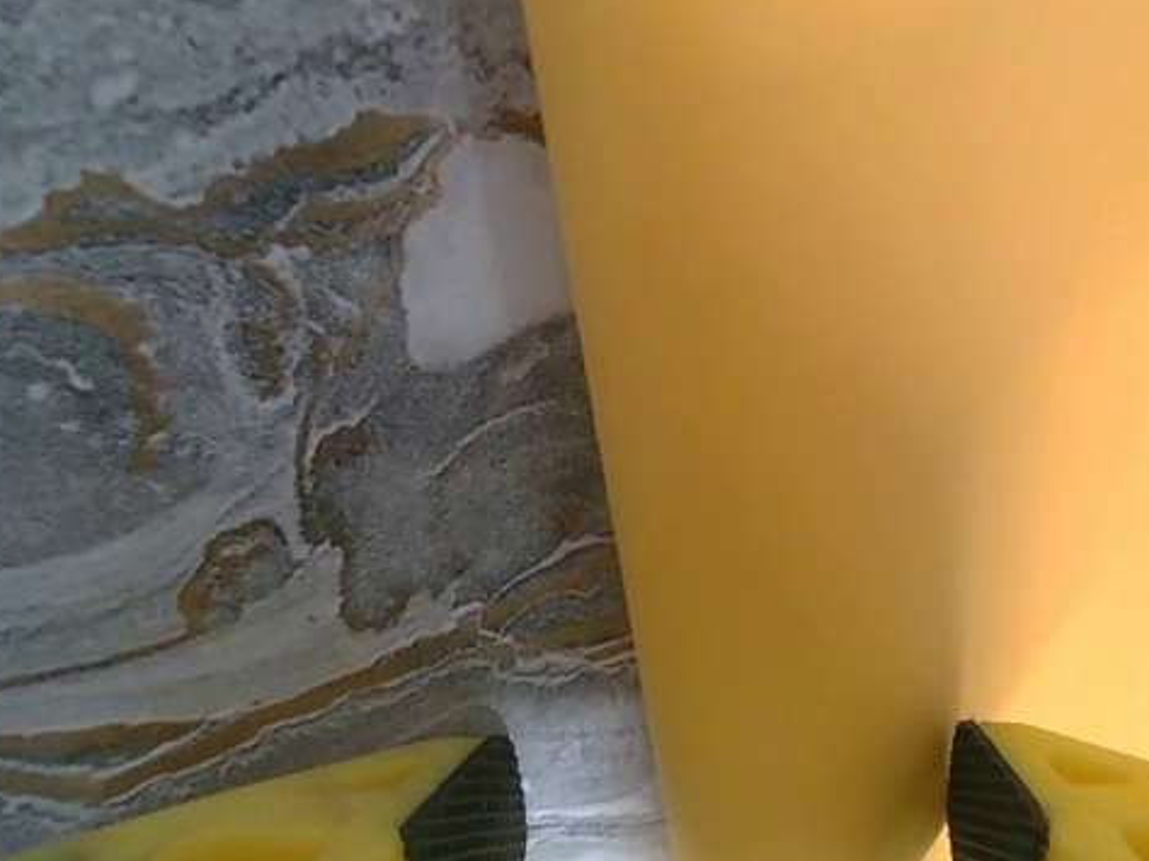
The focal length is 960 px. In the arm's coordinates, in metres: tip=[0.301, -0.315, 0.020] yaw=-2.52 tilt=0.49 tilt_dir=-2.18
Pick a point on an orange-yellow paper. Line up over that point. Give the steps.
Orange-yellow paper: at (907, 100)
Going straight down, the gripper lands at: (711, 756)
Offset right in the picture ≈ 0.016 m
Offset up in the picture ≈ 0.062 m
Picture right, in the arm's axes = (cos(yaw), sin(yaw)) = (cos(-2.52), sin(-2.52)) = (-0.813, -0.582)
Picture up, in the arm's axes = (-sin(yaw), cos(yaw)) = (0.582, -0.813)
Move = offset right × picture right + offset up × picture up = 0.016 × (-0.813, -0.582) + 0.062 × (0.582, -0.813) = (0.023, -0.060) m
New position = tip + move = (0.301, -0.315) + (0.023, -0.060) = (0.324, -0.375) m
Length of the move = √(0.023² + (-0.060)²) = 0.064 m
Lined up to begin with (within 0.02 m)? 0.064 ≥ 0.02, so no
